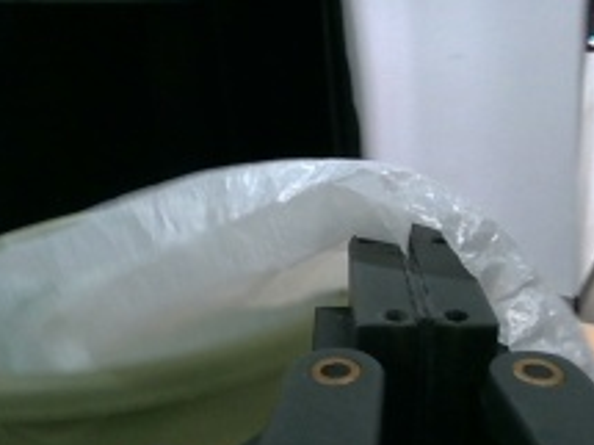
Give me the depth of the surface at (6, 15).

1.25 m

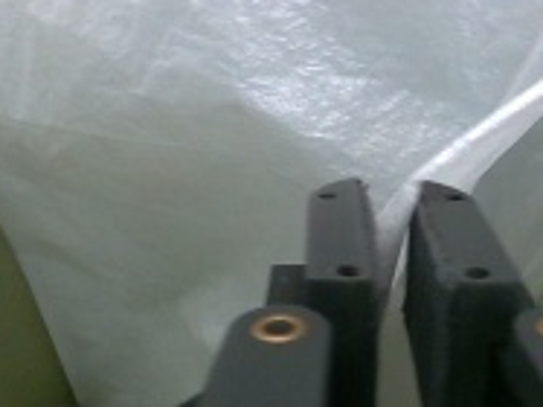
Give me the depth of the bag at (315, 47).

0.15 m

